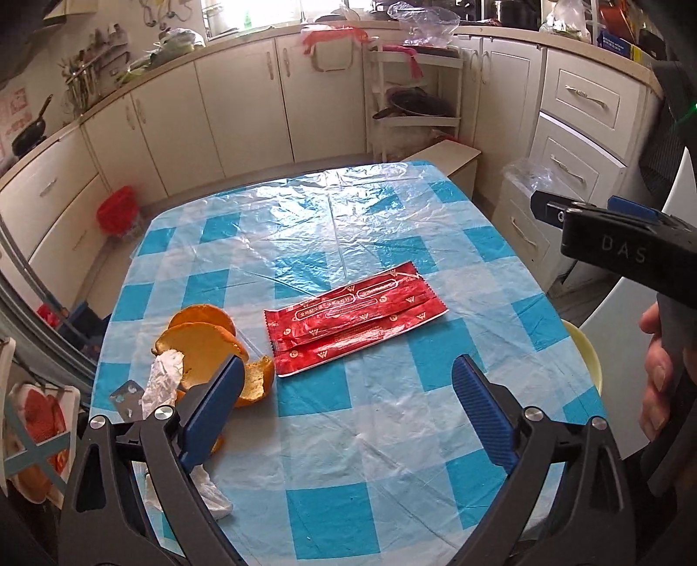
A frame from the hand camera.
lens-to-table seen at <391, 208> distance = 0.33m
the white crumpled scrap seen at <213, 493> z-depth = 0.13m
the red wrapper seen at <355, 316> distance to camera = 0.23m
the orange peel seen at <205, 344> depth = 0.20m
the point at <547, 174> depth estimate = 0.56m
